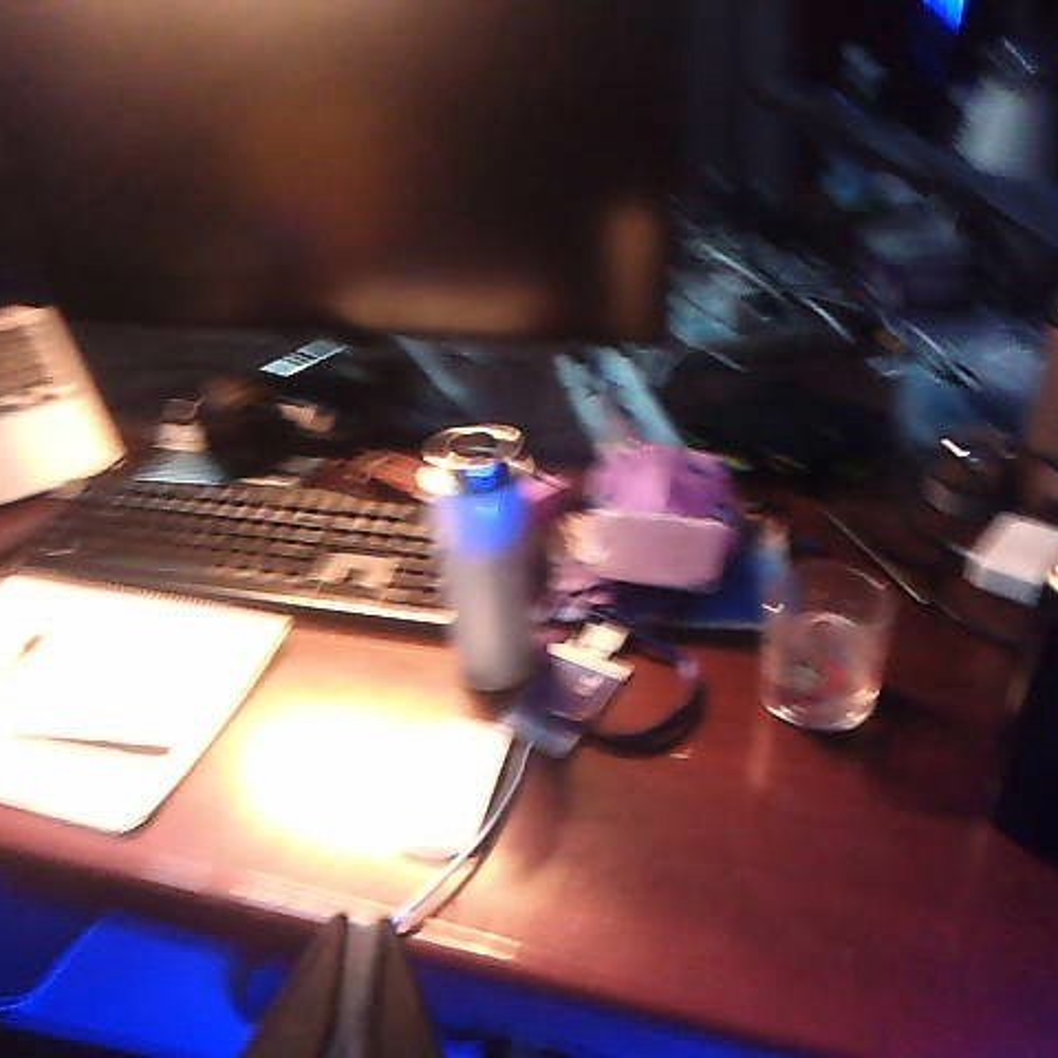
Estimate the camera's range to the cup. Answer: 70.8 cm
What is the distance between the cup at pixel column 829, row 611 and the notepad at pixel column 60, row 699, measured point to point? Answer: 58.4 cm
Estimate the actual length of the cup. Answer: 11.7 cm
